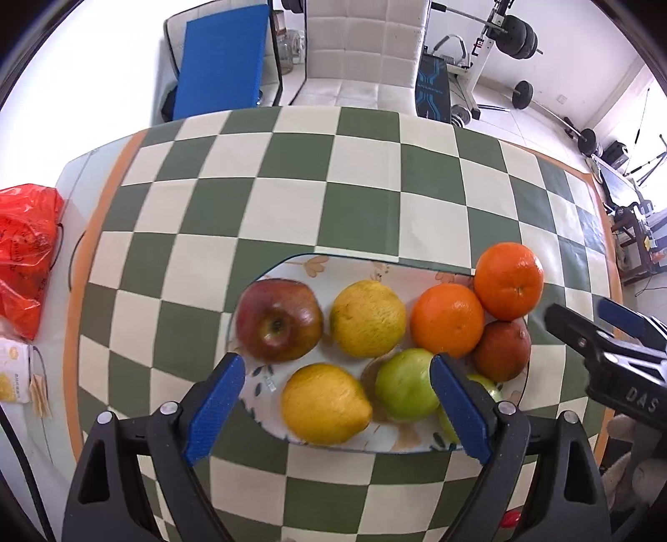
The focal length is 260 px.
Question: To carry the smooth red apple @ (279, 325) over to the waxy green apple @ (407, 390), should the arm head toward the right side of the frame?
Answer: yes

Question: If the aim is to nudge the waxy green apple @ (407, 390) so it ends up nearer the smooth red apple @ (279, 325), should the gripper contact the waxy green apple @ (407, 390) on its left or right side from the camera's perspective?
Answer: right

